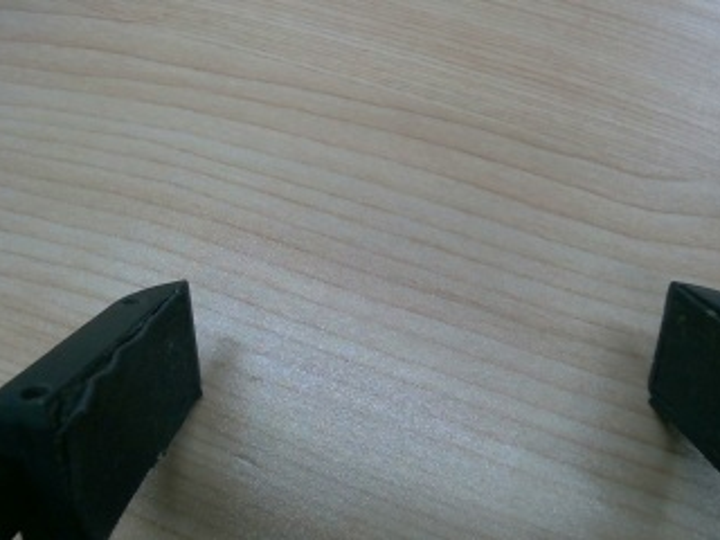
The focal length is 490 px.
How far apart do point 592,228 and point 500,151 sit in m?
0.03

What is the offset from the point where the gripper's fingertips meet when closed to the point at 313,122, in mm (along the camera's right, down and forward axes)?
(-26, -47, 16)

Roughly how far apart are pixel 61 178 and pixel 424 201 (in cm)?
8.9

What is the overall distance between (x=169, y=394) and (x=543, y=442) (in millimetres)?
66

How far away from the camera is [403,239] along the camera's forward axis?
111mm

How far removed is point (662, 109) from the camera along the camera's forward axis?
0.414 feet

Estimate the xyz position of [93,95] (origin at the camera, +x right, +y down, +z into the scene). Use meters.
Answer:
(-0.072, -0.047, 0.135)

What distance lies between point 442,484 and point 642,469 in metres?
0.04

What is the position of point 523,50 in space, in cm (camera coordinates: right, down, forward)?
(4.7, -6.3, 13.8)

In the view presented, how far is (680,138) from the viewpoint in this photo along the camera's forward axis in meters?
0.12

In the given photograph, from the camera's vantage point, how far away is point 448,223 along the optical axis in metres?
0.11

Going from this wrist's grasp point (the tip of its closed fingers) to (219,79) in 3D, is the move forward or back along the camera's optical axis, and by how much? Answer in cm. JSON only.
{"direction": "forward", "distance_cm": 2.4}

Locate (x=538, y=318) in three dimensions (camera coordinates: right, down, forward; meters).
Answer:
(0.037, 0.010, 0.101)

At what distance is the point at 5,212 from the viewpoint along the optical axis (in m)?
0.12

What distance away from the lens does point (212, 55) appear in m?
0.14

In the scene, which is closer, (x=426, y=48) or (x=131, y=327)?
(x=131, y=327)

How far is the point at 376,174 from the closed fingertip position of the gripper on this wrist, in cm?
3.4

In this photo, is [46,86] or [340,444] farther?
[46,86]

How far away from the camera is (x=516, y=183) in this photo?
0.12 m

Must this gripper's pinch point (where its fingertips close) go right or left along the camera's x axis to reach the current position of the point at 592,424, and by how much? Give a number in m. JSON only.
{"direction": "right", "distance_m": 0.030}

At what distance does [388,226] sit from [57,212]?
0.08 m

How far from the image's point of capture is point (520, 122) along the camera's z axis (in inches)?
4.93

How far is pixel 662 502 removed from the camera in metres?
0.08

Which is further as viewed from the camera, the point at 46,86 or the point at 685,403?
the point at 46,86

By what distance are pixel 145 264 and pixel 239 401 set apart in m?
0.04

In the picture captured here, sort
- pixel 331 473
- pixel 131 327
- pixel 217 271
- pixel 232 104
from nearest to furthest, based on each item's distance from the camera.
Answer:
pixel 131 327 → pixel 331 473 → pixel 217 271 → pixel 232 104

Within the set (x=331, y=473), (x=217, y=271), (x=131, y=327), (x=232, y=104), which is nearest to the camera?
(x=131, y=327)
